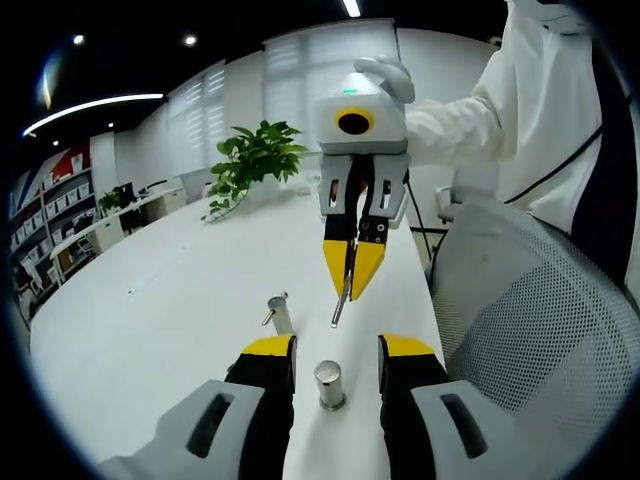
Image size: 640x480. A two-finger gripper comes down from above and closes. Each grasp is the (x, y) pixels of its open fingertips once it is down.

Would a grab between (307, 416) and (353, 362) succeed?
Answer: Yes

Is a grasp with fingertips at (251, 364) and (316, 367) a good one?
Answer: No

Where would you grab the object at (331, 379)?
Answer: [[305, 389], [354, 383]]

